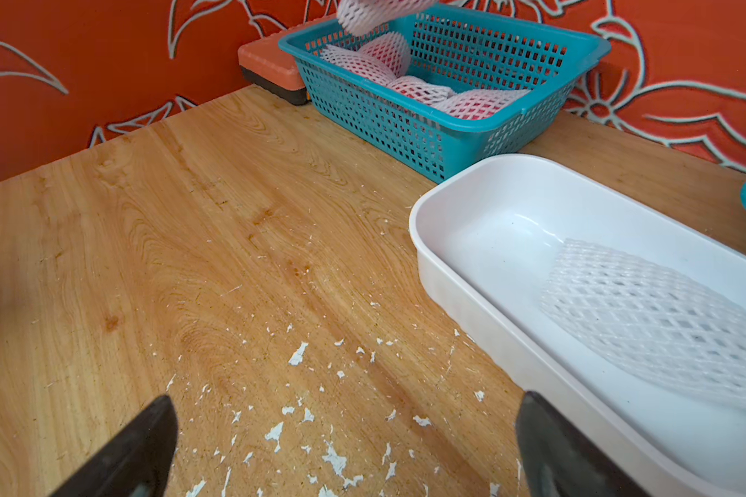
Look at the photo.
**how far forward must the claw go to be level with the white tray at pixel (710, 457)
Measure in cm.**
About 7.6 centimetres.

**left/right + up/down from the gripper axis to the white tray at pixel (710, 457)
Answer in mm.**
Move the gripper 220 millimetres to the right and 143 millimetres down.

